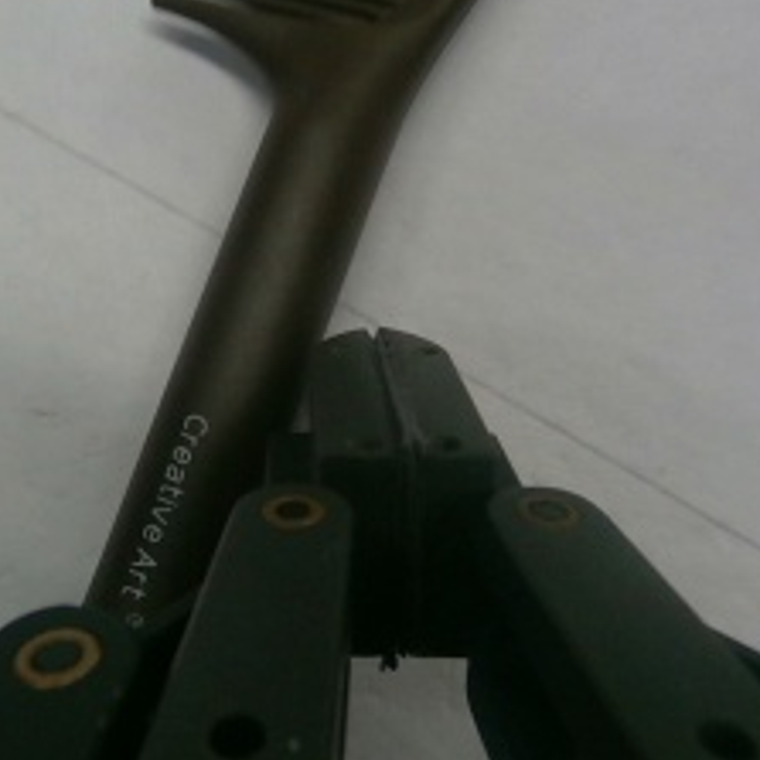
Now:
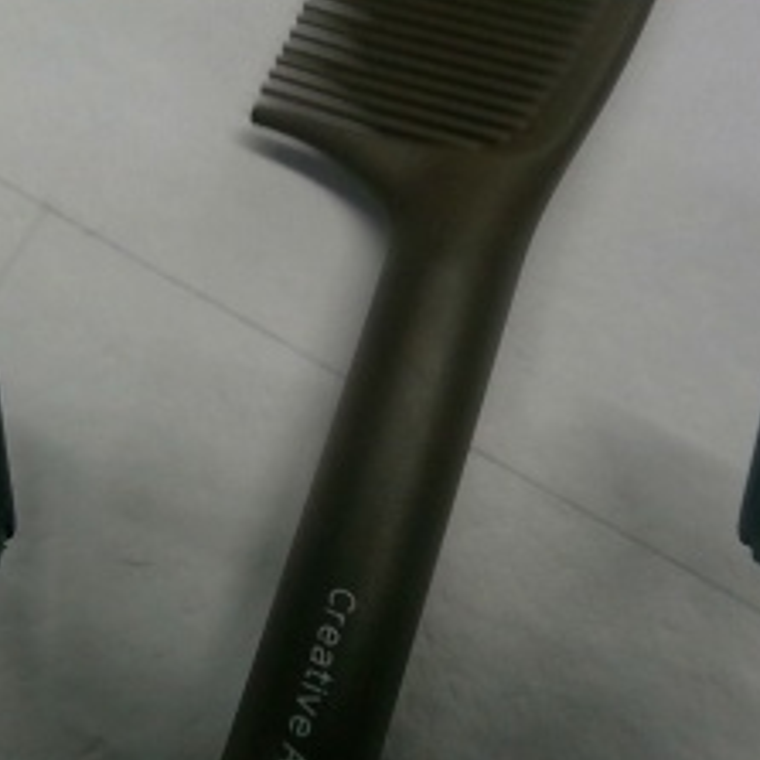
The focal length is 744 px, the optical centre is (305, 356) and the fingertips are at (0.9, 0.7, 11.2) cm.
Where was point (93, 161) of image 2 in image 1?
[15, 49]
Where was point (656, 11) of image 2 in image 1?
out of view
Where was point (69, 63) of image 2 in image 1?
out of view
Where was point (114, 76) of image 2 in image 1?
out of view
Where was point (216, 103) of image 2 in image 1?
out of view
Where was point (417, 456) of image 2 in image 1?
[275, 296]
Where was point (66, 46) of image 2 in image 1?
out of view
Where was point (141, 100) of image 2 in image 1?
out of view
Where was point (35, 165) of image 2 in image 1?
out of view
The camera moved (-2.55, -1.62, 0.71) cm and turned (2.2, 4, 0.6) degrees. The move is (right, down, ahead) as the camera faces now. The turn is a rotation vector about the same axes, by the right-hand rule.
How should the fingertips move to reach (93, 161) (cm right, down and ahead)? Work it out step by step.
In image 1: (15, 49)
Lens distortion: small
Corrected for the turn = (15, 49) rotated by (-2.2, -4, -0.6) degrees = (-45, 77)
Parallax in x = -45 - 93 = -138 px
Pixels from centre = -45 - 305 = -350 px
Depth = (focal length · move right - pixels from centre · move ahead) / parallax = (744 · (-2.55) - (-350) · 0.71) / (-138) = (-1897.2 - (-248.5)) / (-138) = -1648.7 / (-138) = 11.9 cm
Right of the camera = (x - centre x) · depth / focal length = (93 - 305) · 11.9 / 744 = -3.4 cm
Down from the camera = (y - centre y) · depth / focal length = (161 - 356) · 11.9 / 744 = -3.1 cm
Offset = (right, down, depth) - fingertips = (-3.4, -3.1, 11.9) - (0.9, 0.7, 11.2) = (-4.3, -3.8, 0.7) cm
Between the fingers? no
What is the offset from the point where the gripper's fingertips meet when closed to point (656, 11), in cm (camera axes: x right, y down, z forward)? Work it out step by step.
In image 1: out of view, so can't triangulate
Depth ≈ 12.0 cm
Right of the camera = (x - centre x) · depth / focal length = (656 - 305) · 12.0 / 744 = 5.7 cm
Down from the camera = (y - centre y) · depth / focal length = (11 - 356) · 12.0 / 744 = -5.6 cm
Offset = (right, down, depth) - fingertips = (5.7, -5.6, 12.0) - (0.9, 0.7, 11.2) = (4.8, -6.3, 0.8) cm
Between the fingers? no
